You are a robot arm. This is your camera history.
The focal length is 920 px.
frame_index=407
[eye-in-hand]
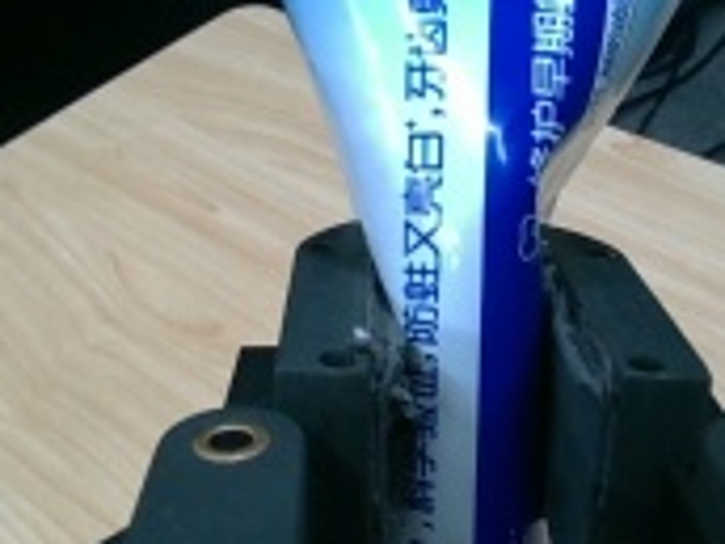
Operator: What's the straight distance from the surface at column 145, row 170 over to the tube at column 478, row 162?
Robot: 0.479 meters
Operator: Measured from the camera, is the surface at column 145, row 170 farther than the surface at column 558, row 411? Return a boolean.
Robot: true
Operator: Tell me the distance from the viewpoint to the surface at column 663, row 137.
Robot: 1.508 meters
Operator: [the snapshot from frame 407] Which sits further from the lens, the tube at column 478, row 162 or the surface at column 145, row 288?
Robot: the surface at column 145, row 288
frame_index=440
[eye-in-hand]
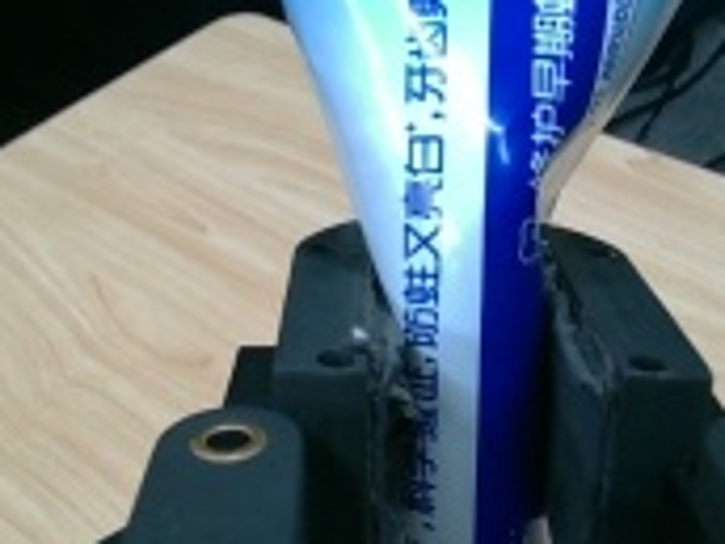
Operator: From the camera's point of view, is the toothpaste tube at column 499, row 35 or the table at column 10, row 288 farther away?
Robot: the table
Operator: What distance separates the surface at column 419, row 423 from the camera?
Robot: 0.090 meters
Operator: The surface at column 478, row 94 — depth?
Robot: 0.081 meters
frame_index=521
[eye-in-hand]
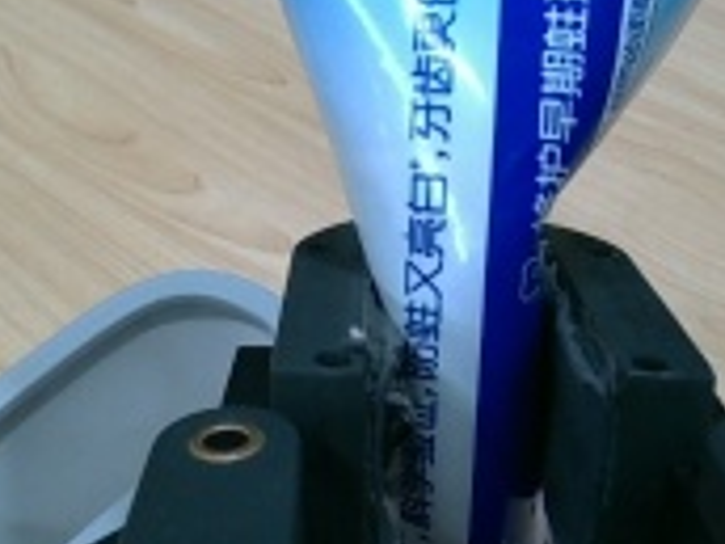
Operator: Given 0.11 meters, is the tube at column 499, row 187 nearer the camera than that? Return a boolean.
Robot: true
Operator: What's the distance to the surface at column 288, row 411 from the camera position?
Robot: 0.077 meters
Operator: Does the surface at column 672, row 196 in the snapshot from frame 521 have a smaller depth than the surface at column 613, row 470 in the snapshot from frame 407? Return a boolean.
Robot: false
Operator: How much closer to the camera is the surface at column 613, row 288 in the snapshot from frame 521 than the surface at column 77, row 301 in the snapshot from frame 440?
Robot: 0.357 meters
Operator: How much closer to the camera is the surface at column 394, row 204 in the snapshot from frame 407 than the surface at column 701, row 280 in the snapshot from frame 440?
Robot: 0.309 meters
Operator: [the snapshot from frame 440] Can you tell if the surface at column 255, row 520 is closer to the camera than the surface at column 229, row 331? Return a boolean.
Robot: true
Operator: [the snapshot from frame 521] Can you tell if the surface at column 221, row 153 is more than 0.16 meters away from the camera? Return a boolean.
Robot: true
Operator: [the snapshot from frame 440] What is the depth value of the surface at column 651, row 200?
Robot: 0.437 meters
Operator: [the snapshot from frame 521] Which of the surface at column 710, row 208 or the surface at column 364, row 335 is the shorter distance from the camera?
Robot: the surface at column 364, row 335
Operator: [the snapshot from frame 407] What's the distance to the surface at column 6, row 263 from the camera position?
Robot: 0.497 meters
